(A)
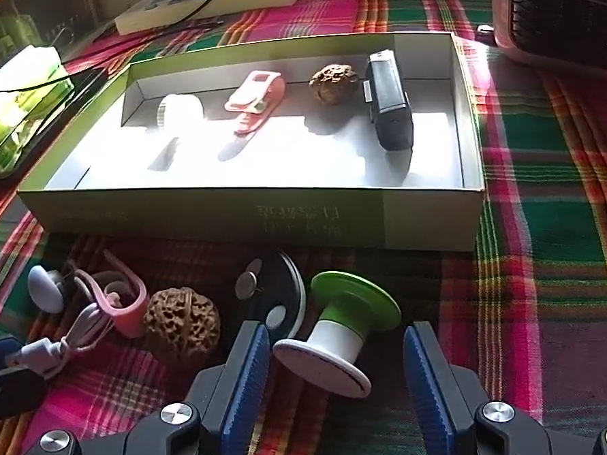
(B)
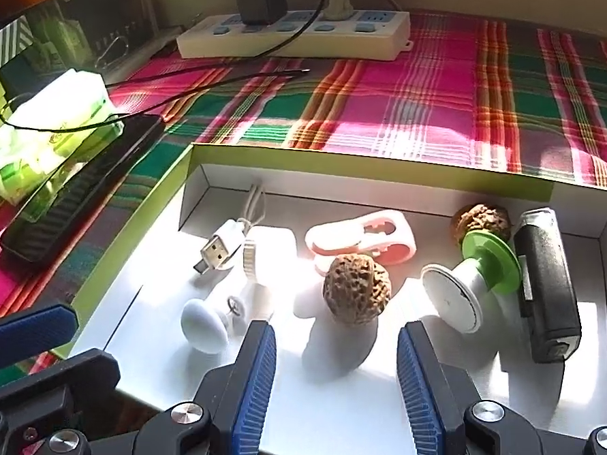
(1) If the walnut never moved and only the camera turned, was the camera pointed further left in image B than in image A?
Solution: yes
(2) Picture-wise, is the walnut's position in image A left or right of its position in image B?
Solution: left
